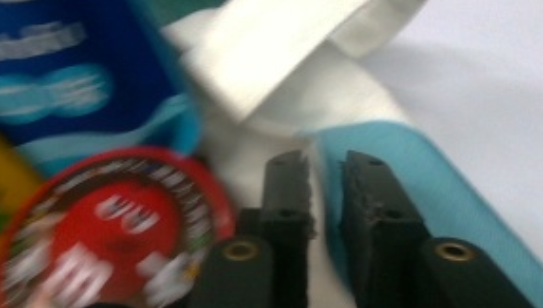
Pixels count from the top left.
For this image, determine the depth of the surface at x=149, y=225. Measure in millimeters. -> It's 109 millimeters away.
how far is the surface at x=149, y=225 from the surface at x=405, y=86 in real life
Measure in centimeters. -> 16.8 centimeters
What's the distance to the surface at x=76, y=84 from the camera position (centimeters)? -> About 10.7 centimeters.
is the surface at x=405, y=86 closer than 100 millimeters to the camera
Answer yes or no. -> No.
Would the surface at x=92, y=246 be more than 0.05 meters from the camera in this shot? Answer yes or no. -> Yes.
